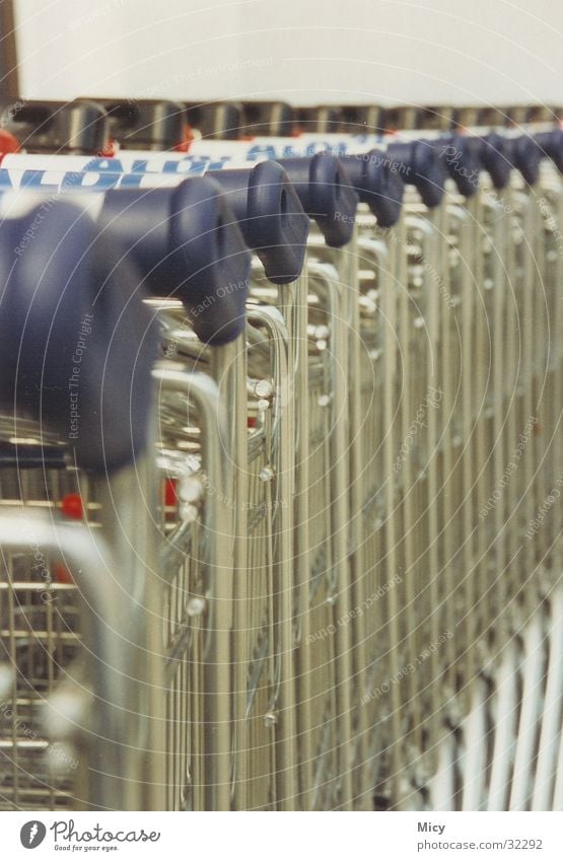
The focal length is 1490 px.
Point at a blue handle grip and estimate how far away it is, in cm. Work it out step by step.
Pixel: (186, 249)
Endpoints: (139, 189), (242, 327)
Apparent span = √((242 - 139)² + (327 - 189)²) = 172 px
Physical span ≈ 11.0 cm
Distance from the camera = focal length · physical span / apparent span = 1490 · 11.0 / 172 = 95.3 cm
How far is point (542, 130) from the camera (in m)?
1.263
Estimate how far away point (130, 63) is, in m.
1.170
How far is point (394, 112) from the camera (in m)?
1.225
